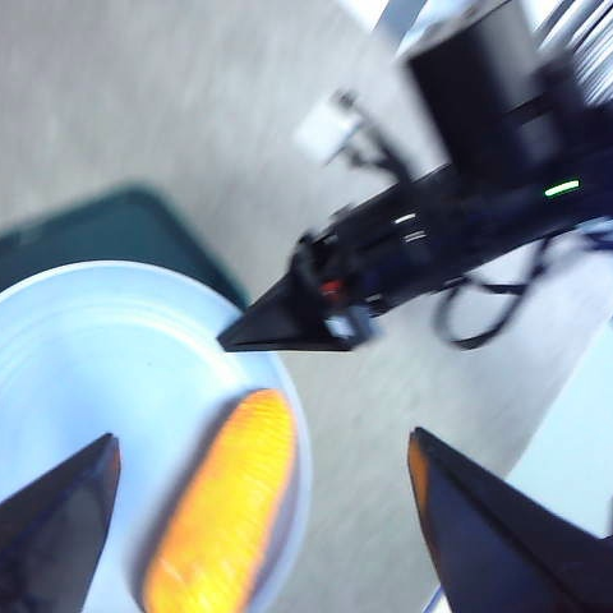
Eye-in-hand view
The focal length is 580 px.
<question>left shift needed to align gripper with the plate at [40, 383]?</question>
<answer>Yes</answer>
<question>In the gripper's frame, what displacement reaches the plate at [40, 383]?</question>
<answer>Left: 0.118 m; down: 0.071 m; forward: 0.162 m</answer>
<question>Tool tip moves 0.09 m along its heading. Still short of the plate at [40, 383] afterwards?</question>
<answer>Yes</answer>
